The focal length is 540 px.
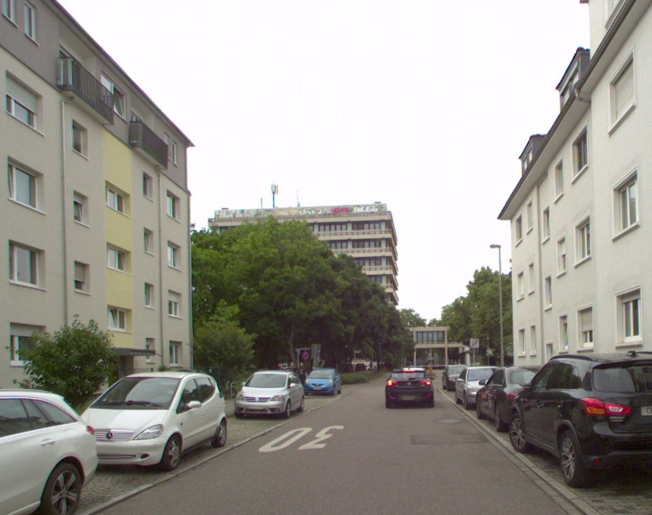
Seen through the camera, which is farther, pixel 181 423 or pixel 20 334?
pixel 20 334

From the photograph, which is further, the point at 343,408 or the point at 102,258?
the point at 102,258

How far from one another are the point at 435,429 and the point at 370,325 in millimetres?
41025

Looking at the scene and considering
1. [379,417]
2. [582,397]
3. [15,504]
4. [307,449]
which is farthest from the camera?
[379,417]

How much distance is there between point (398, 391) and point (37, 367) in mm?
10894

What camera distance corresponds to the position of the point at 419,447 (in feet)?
30.4

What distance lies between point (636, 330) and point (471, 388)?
5276mm

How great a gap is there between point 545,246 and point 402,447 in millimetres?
17309

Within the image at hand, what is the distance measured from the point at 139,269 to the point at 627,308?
22348 mm

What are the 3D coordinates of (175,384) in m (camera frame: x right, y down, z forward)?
(-2.75, 2.36, 10.21)

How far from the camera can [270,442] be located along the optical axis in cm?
1156

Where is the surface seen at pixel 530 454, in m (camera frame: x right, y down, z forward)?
(3.41, 3.19, 8.19)

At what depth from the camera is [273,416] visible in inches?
707

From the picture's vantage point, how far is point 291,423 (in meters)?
15.6

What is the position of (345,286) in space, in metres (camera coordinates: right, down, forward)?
(1.94, 2.60, 48.12)

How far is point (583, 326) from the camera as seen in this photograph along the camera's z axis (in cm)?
1843

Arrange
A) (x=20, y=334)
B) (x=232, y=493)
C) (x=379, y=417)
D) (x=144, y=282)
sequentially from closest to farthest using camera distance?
1. (x=232, y=493)
2. (x=379, y=417)
3. (x=20, y=334)
4. (x=144, y=282)

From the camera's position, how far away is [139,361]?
27.2 metres

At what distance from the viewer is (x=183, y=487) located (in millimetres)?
7346

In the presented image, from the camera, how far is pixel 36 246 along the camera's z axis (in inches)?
831

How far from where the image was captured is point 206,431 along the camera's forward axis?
1050 centimetres

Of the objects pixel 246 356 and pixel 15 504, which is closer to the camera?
pixel 15 504

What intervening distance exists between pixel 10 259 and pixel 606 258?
767 inches
